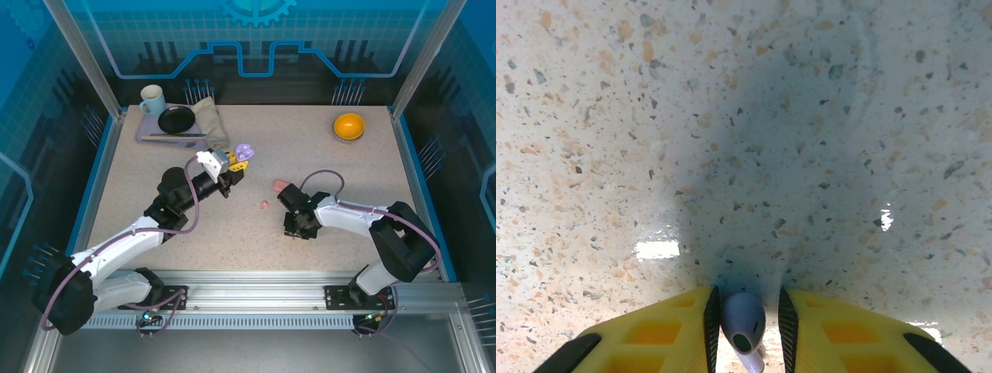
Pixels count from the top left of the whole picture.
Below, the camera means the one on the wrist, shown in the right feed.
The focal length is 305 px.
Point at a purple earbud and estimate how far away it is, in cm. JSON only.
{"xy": [742, 317], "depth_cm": 8.4}
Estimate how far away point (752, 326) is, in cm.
8.4
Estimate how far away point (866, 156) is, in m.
0.074
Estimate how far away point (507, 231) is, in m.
0.097
